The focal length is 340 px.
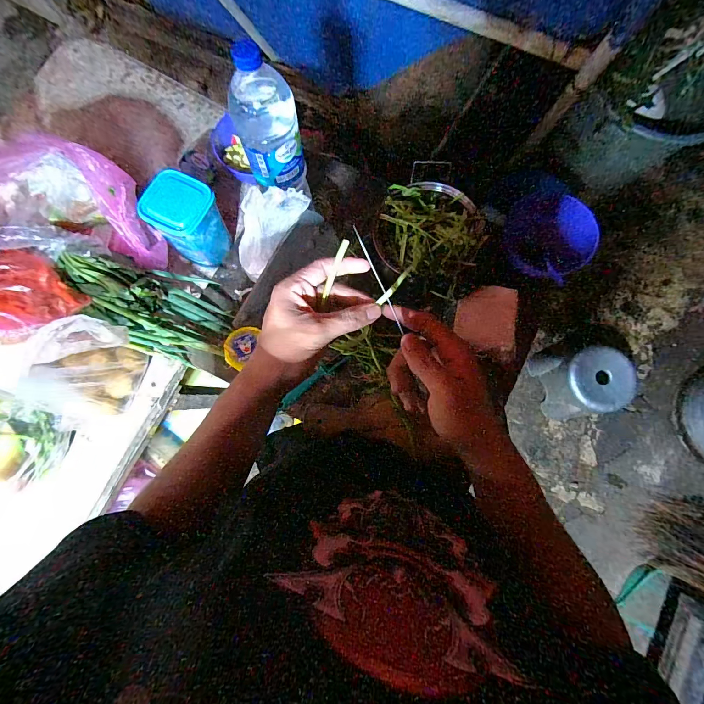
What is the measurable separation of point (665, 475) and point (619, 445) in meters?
0.178

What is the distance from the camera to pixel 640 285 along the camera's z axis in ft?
4.690

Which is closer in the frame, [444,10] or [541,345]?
[444,10]

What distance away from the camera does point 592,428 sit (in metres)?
1.360

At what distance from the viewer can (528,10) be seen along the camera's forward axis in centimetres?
71.8

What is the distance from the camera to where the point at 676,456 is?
131.0 cm

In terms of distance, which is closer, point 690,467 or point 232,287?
point 232,287

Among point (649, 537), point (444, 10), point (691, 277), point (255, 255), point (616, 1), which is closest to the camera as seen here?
point (255, 255)

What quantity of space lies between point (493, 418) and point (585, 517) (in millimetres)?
1099

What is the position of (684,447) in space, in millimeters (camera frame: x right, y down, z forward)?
(1269, 365, 1311)

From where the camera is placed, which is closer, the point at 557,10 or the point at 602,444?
the point at 557,10

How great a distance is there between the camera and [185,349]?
0.621 meters

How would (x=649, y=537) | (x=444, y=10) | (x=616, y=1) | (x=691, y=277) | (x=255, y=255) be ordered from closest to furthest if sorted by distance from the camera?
(x=255, y=255) < (x=616, y=1) < (x=444, y=10) < (x=649, y=537) < (x=691, y=277)

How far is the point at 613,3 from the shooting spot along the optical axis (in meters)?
0.631

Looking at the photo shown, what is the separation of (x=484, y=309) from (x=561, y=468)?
1.080 metres

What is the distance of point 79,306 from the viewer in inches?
20.68

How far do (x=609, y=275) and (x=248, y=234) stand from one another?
146.7 cm

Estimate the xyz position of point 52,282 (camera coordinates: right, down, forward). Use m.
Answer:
(-0.440, -0.102, 0.506)

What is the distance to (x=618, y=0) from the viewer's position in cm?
62.4

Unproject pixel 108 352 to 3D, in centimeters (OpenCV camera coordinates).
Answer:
(-40.9, 0.1, 58.0)

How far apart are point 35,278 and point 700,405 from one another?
1.891 metres

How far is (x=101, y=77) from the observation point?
27.76 inches

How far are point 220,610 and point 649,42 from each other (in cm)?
108.3
